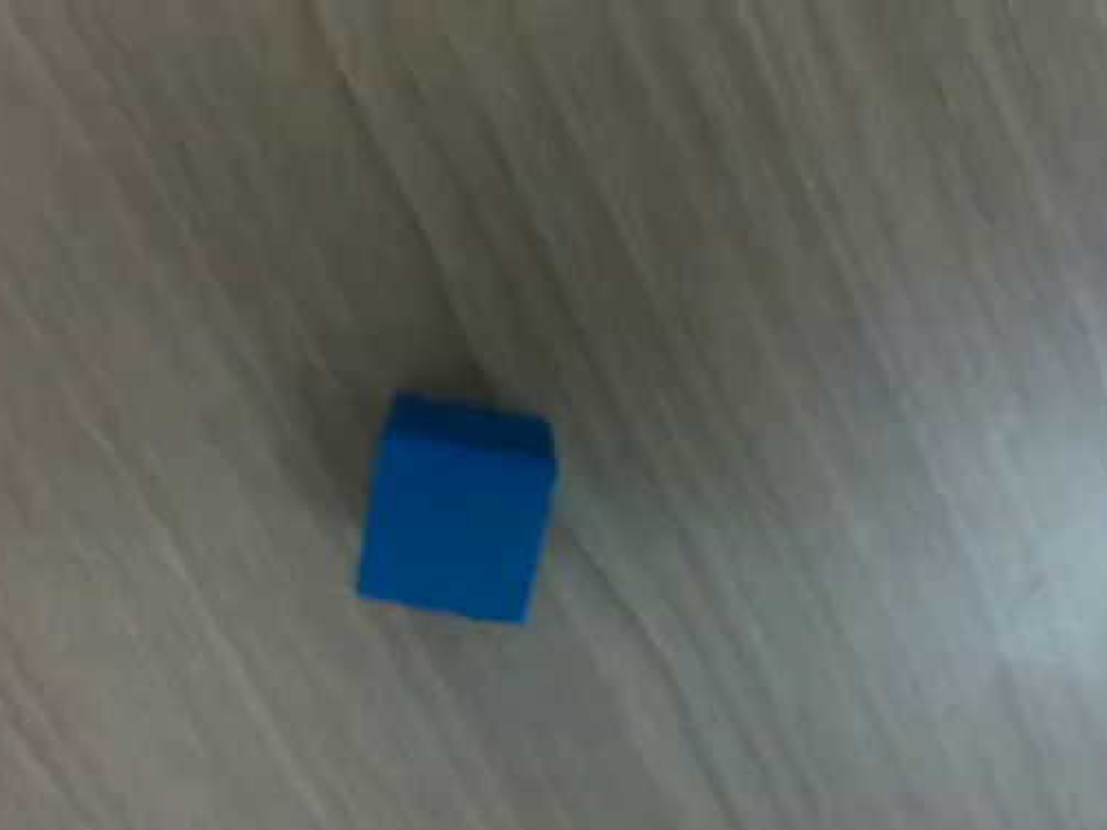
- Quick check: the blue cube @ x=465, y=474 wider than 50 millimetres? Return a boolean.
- false
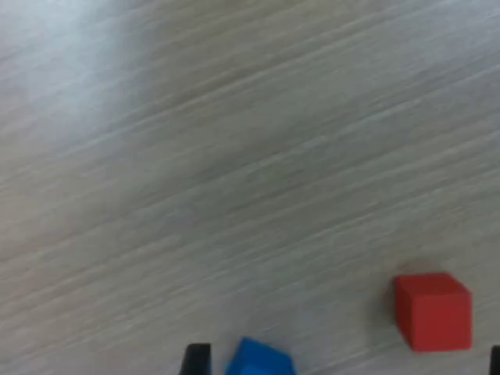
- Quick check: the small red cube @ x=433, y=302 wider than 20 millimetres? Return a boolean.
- true
